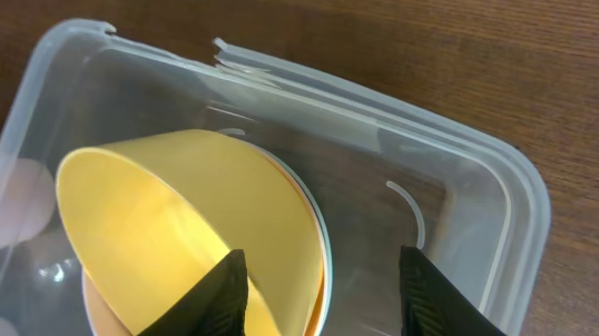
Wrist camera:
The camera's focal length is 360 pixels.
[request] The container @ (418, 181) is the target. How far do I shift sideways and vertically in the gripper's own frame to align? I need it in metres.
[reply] It's 0.056 metres to the right and 0.032 metres down.
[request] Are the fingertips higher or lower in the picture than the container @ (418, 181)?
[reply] The fingertips are lower in the picture.
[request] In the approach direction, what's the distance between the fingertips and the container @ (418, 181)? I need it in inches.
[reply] Still 3.8 inches.
